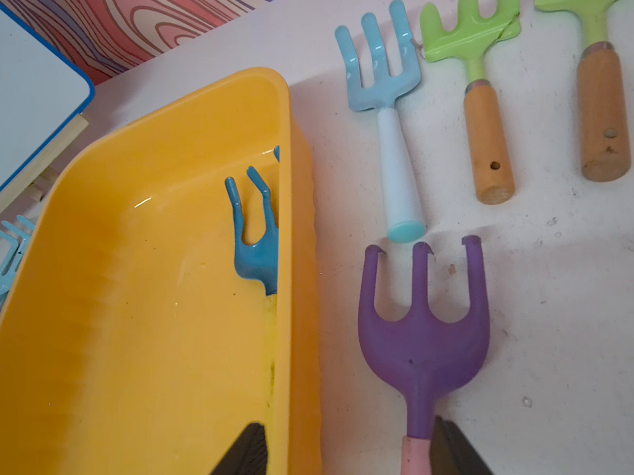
Input: Estimate the camera's range to the spot at (389, 228).
[A] 13 cm
[B] 8 cm
[C] 38 cm
[D] 22 cm
Output: [D] 22 cm
Input: Which one is closer to the lens, the spot at (175, 61) or the spot at (539, 61), in this image?
[A] the spot at (175, 61)
[B] the spot at (539, 61)
Output: [B] the spot at (539, 61)
Input: For this image, is the camera closer to the spot at (197, 103) or not, when compared with the spot at (470, 377)?
[A] Yes
[B] No
Output: [B] No
Input: Tell me which of the spot at (168, 47) and the spot at (578, 23) sits nearer to the lens.
[A] the spot at (168, 47)
[B] the spot at (578, 23)
Output: [B] the spot at (578, 23)
